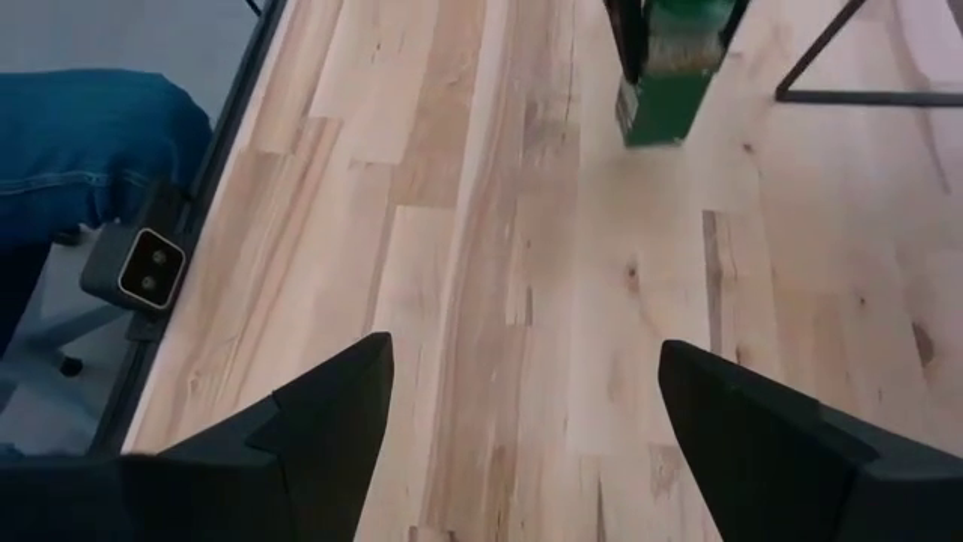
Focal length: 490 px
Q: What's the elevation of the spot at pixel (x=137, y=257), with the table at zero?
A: ~0.048 m
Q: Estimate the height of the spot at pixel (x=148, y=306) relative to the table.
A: ~0.025 m
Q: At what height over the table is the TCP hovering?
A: ~0.205 m
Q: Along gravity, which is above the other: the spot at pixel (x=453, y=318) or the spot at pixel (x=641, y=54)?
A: The spot at pixel (x=641, y=54)
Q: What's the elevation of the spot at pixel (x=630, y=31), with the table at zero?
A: ~0.116 m
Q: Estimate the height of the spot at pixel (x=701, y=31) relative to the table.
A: ~0.126 m
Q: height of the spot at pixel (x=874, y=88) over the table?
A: ~0.000 m
